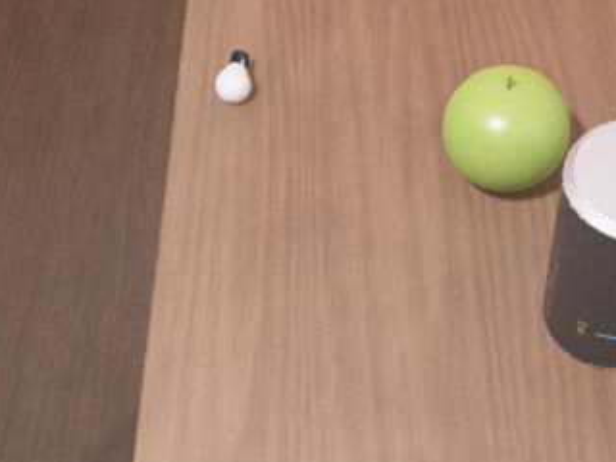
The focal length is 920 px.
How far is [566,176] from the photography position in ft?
1.25

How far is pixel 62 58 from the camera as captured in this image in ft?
6.05

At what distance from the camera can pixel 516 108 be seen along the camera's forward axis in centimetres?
47.6

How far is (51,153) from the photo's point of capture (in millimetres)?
1707

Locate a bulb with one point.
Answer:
(235,77)

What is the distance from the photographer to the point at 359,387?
46.8cm

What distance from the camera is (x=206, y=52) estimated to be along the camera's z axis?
0.62 metres

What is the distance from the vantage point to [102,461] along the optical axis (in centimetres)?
135.5

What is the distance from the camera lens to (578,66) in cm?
57.2
